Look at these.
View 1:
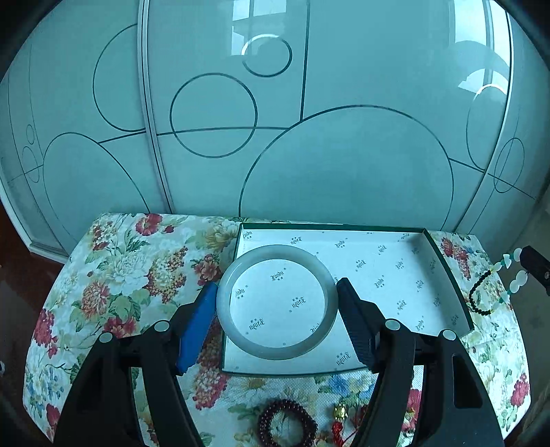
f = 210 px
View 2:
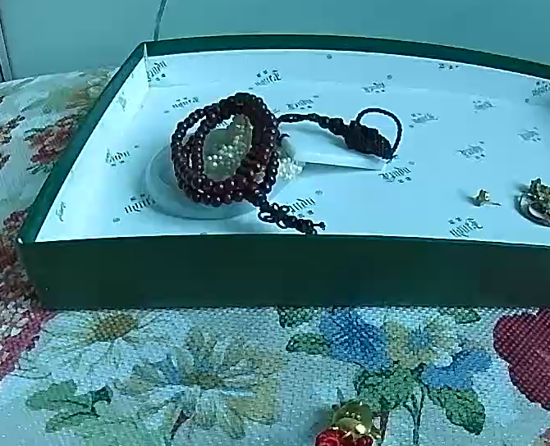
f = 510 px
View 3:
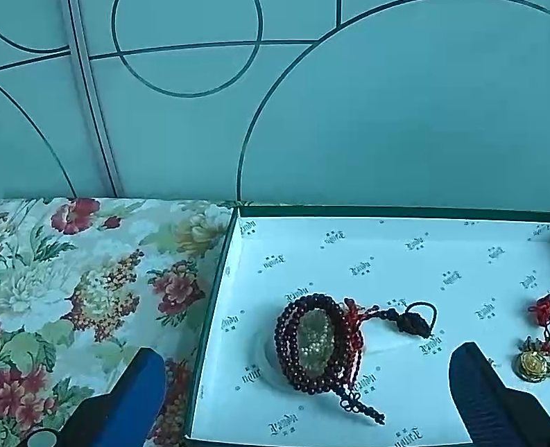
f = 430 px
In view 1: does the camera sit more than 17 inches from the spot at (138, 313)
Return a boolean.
False

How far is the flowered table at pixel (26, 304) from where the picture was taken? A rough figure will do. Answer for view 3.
13 inches.

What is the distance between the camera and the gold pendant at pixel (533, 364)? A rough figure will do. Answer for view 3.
10 inches.

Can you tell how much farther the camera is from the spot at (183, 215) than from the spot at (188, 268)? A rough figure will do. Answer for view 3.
2 inches.

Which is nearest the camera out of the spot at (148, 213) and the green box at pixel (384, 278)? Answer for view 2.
The green box at pixel (384, 278).

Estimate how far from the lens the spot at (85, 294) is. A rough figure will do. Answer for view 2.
7 inches.

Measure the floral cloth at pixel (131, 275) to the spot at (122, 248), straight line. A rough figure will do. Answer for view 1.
3 inches.

